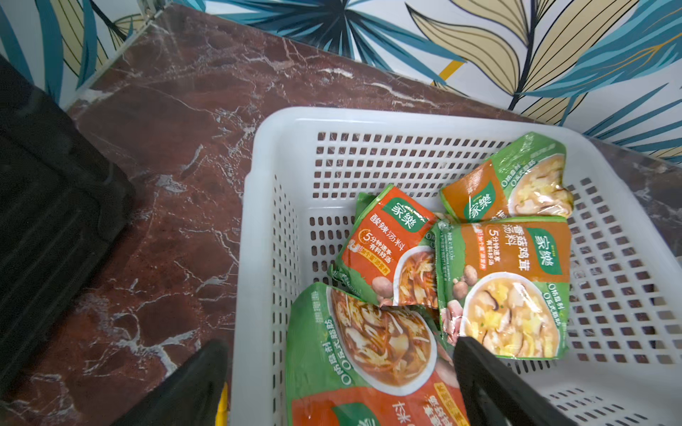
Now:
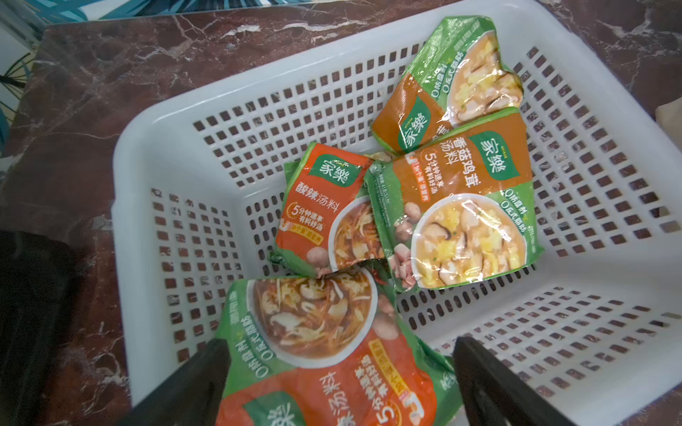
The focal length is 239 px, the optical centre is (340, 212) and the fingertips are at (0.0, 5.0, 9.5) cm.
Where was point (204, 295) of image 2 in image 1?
[284, 285]
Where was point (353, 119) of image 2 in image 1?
[422, 178]
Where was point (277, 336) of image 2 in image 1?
[351, 349]
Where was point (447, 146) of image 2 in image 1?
[508, 229]
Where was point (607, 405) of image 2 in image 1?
out of view
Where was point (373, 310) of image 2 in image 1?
[434, 354]
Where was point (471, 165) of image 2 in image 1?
[526, 252]
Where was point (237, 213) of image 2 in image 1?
[302, 220]
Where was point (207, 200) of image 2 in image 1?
[292, 200]
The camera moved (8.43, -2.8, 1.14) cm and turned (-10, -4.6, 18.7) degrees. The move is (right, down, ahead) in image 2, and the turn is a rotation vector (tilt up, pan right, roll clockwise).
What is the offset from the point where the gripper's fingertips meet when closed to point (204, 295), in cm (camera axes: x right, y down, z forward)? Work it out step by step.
In image 1: (284, 285)
Lens distortion: small
Corrected for the turn = (284, 285) rotated by (10, 4.6, -18.7) degrees = (324, 252)
Parallax in x = 324 - 204 = 120 px
Pixels from centre = 324 - 340 = -16 px
Depth = (focal length * move right - pixels from centre * move ahead) / parallax = (239 * 8.43 - (-16) * 1.14) / 120 = (2014.77 - (-18.24)) / 120 = 2033.01 / 120 = 16.9 cm
Right of the camera ≈ -9.7 cm
Down from the camera ≈ 5.5 cm
Offset = (right, down, depth) - fingertips = (-9.7, 5.5, 16.9) - (0.0, 5.0, 9.5) = (-9.7, 0.5, 7.4) cm
Would closing now pinch that exact spot? no
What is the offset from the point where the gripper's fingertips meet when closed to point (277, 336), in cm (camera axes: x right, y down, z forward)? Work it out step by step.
In image 1: (351, 349)
Lens distortion: small
Corrected for the turn = (351, 349) rotated by (10, 4.6, -18.7) degrees = (403, 287)
Parallax in x = 403 - 277 = 126 px
Pixels from centre = 403 - 340 = 63 px
Depth = (focal length * move right - pixels from centre * move ahead) / parallax = (239 * 8.43 - 63 * 1.14) / 126 = (2014.77 - 71.82) / 126 = 1942.95 / 126 = 15.4 cm
Right of the camera ≈ -4.1 cm
Down from the camera ≈ 7.5 cm
Offset = (right, down, depth) - fingertips = (-4.1, 7.5, 15.4) - (0.0, 5.0, 9.5) = (-4.1, 2.5, 5.9) cm
Would closing now pinch that exact spot? no
